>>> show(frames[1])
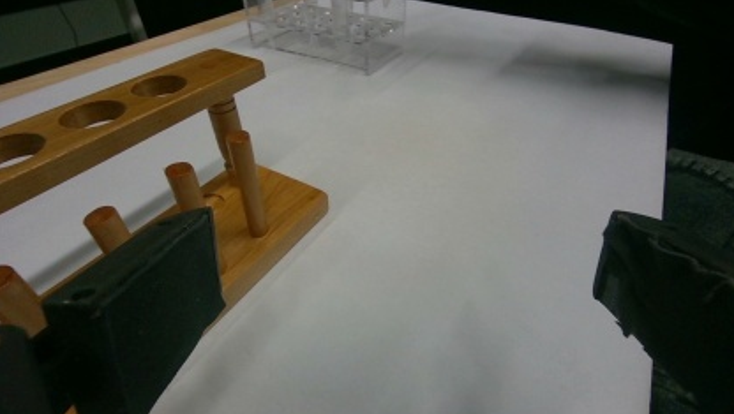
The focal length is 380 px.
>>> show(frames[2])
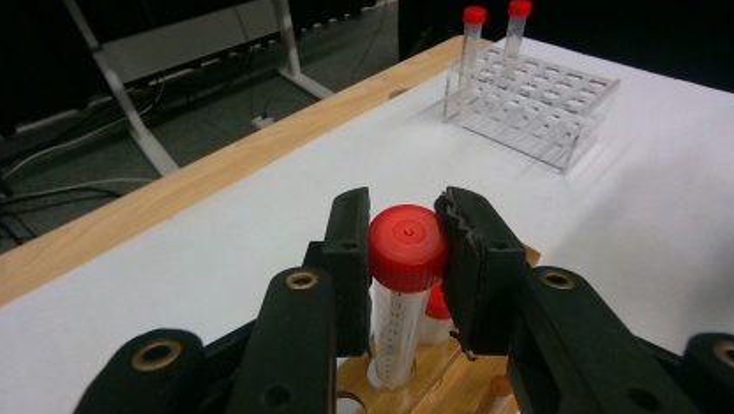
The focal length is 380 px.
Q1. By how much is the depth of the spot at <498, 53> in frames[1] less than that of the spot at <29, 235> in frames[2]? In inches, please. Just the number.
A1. 31.3

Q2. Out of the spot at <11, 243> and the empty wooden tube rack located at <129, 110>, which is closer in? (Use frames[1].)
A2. empty wooden tube rack located at <129, 110>

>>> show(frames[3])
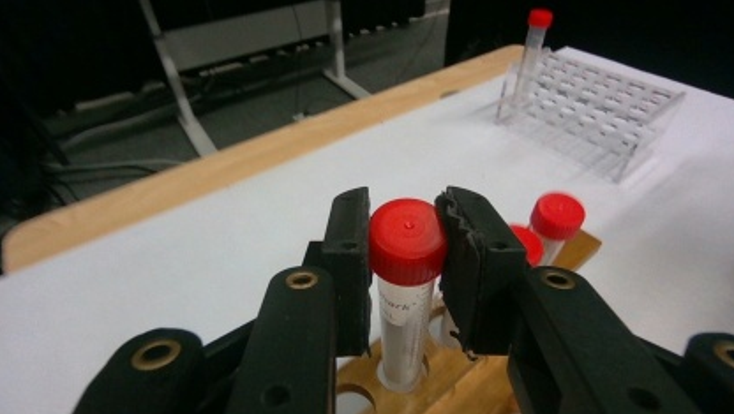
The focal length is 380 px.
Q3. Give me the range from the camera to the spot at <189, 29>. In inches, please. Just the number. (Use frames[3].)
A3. 57.9

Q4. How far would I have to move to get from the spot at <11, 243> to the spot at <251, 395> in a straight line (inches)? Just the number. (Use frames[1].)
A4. 6.7

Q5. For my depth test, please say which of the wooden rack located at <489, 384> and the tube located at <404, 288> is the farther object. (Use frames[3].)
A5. wooden rack

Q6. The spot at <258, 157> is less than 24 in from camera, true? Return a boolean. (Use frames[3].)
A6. True

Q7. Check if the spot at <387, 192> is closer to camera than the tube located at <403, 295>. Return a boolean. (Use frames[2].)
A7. False

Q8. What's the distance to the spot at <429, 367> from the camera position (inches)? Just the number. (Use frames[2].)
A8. 6.7

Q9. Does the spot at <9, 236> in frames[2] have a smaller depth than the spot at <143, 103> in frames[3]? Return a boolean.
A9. True

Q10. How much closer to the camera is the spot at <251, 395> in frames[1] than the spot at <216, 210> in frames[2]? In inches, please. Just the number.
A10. 8.8

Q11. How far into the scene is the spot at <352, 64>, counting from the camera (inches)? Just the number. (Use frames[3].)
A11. 82.4

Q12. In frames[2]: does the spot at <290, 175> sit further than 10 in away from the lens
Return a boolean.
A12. True

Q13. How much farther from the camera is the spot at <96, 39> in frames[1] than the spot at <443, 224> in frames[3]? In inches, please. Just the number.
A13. 56.5

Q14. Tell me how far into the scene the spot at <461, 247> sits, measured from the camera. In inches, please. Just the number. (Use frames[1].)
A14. 8.3

